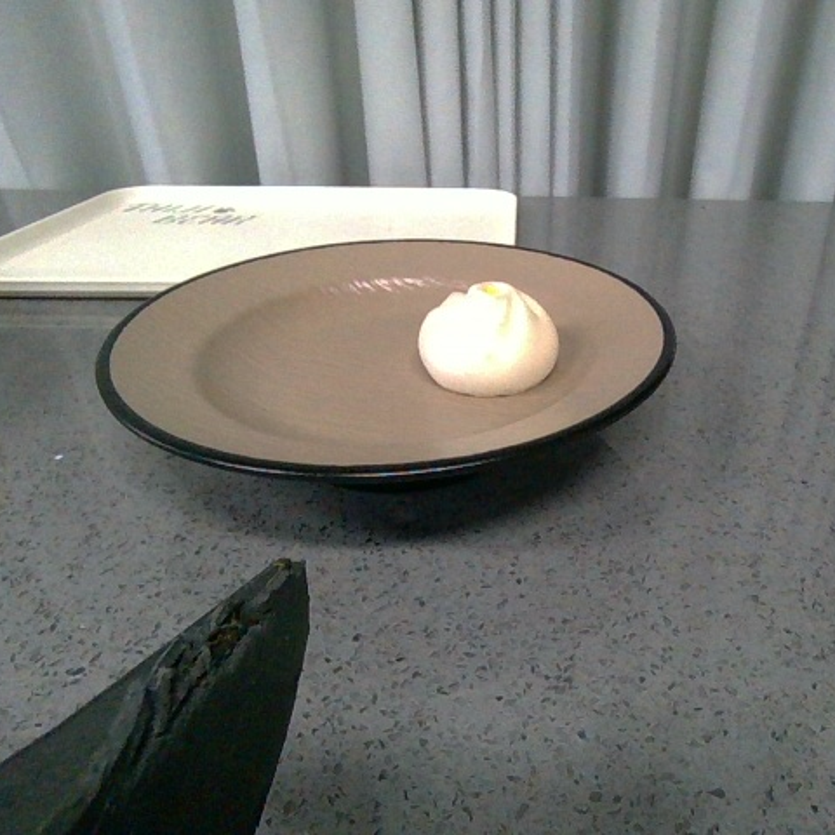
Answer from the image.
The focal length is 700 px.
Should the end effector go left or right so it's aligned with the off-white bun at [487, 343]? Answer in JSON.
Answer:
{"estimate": "left"}
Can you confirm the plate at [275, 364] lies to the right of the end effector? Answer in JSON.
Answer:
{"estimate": false}
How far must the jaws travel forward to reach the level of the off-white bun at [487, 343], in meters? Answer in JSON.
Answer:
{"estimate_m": 0.172}
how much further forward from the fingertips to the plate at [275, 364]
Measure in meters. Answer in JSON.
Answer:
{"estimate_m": 0.196}
